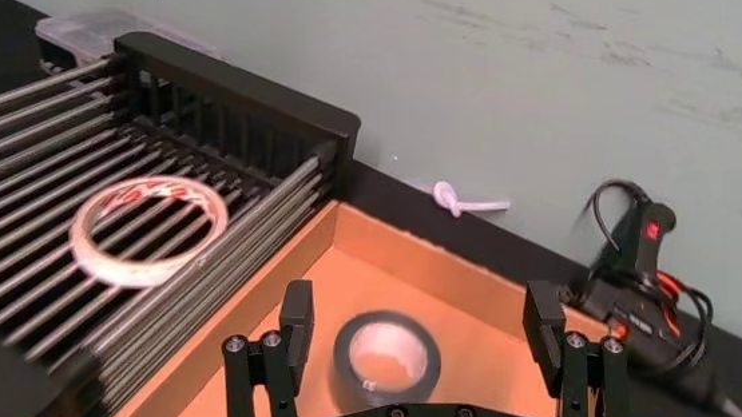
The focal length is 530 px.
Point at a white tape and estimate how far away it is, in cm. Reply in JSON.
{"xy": [111, 270], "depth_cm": 30.2}
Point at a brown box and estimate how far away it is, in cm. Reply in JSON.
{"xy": [364, 265], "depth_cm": 37.7}
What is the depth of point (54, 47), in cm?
48.3
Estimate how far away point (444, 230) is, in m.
0.43
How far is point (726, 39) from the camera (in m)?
0.33
